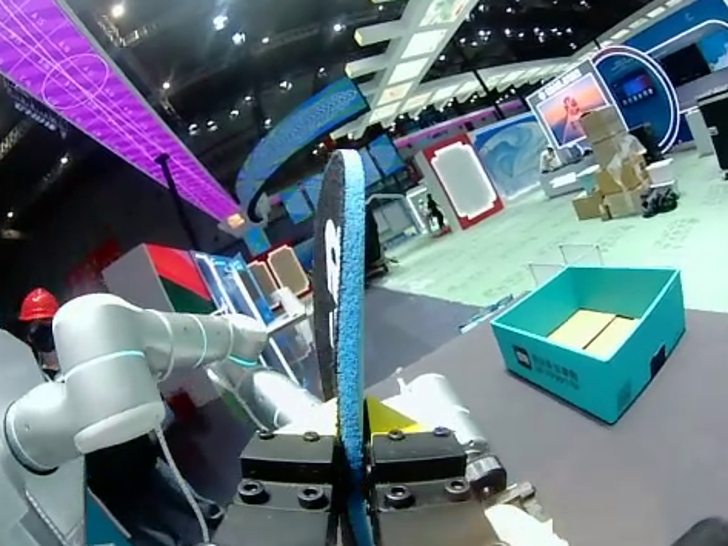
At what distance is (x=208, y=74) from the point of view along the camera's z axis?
5480mm

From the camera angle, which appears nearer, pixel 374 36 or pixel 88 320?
pixel 88 320

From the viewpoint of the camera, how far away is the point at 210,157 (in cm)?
732.7

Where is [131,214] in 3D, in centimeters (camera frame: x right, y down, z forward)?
(-550.7, -144.3, 626.3)

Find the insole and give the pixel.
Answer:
(347, 266)

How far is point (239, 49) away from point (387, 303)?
5.945 metres

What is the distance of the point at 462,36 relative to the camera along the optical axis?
6567 mm

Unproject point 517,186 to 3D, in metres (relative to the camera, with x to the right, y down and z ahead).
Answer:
(4.180, -2.354, 7.968)

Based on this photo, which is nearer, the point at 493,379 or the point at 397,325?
the point at 493,379

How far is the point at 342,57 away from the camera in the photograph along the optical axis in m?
6.769

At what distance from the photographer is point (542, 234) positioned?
14.857ft

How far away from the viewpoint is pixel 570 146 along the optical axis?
6.239 m

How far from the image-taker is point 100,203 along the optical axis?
5740 millimetres

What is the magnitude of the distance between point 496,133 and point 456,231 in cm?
299.4

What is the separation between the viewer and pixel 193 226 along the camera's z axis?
721.3 centimetres

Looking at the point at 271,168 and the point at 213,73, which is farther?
the point at 271,168

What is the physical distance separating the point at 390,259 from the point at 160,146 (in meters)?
6.384

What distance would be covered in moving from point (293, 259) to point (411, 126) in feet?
15.937
